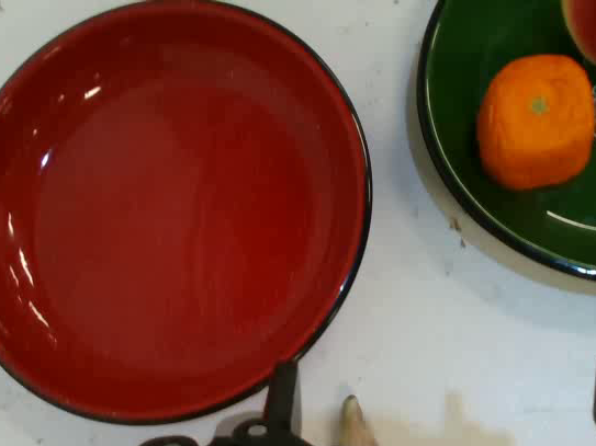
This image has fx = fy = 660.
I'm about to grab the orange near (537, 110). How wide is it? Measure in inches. 2.2 in
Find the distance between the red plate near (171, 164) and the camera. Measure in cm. 41.0 cm
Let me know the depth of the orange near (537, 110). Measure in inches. 13.2 in
